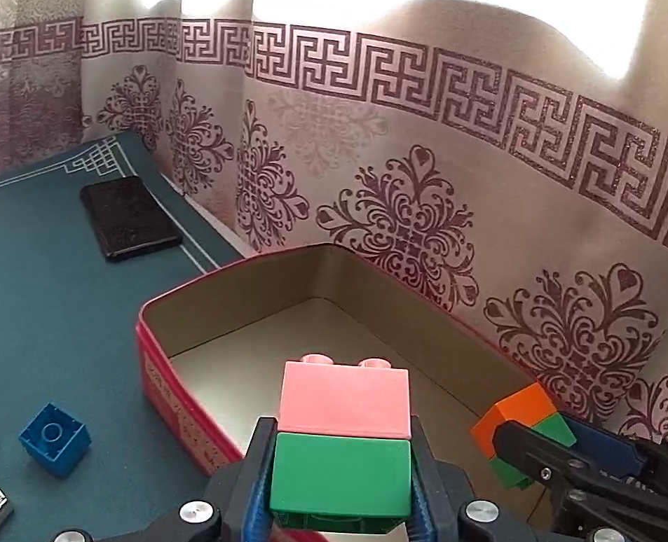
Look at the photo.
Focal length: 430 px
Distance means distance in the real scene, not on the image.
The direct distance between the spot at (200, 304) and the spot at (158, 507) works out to 0.132 m.
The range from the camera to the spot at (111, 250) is 0.360 m.
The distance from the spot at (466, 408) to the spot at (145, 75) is 0.558 m.
